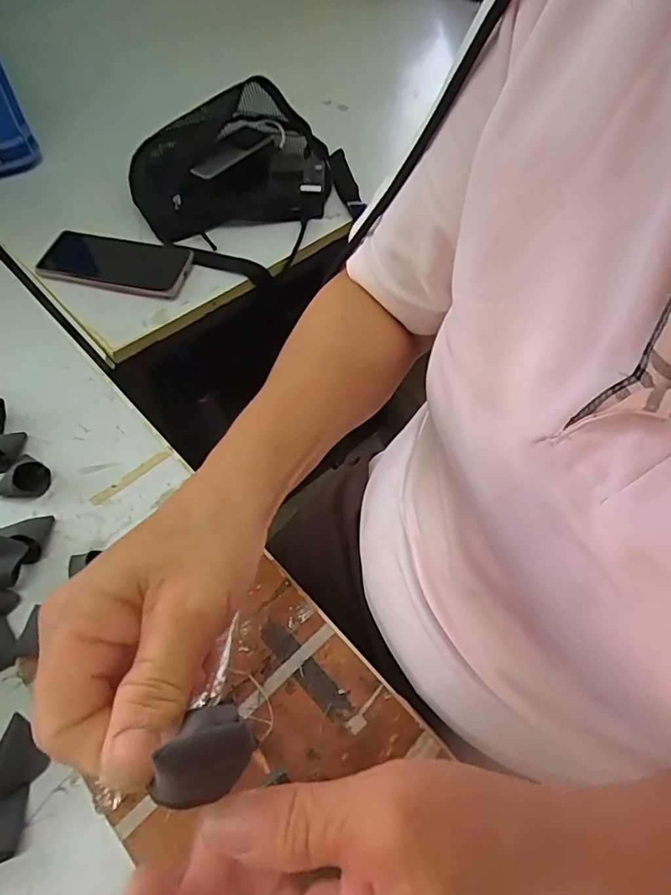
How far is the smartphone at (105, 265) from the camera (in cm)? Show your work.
Edge pixels: (43, 255), (188, 274)
Real size across the view ≈ 16.3 cm
Size in the image = √((188 - 43)² + (274 - 255)²) = 146 px
Focal length ≈ 500 px
Depth = focal length × real size / size in the image = 500 × 16.3 / 146 = 55.8 cm
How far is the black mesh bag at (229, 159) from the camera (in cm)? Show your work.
Edge pixels: (128, 180), (327, 148)
Real size across the view ≈ 24.7 cm
Size in the image = √((327 - 128)² + (180 - 148)²) = 202 px
Depth = focal length × real size / size in the image = 500 × 24.7 / 202 = 61.1 cm
